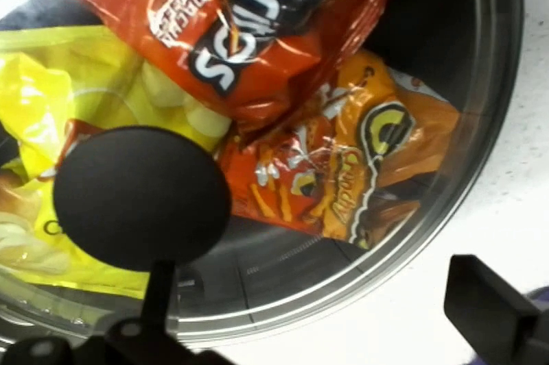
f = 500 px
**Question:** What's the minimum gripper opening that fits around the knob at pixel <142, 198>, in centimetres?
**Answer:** 5.8 centimetres

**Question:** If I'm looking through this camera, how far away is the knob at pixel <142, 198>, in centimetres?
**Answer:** 16.3 centimetres

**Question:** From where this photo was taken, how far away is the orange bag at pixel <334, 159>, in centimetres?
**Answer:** 21.7 centimetres

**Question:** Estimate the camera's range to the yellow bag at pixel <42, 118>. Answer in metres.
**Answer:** 0.210 metres

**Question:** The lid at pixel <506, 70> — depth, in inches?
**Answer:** 7.7 inches

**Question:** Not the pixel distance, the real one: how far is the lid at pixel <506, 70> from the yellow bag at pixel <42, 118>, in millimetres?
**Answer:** 186 millimetres

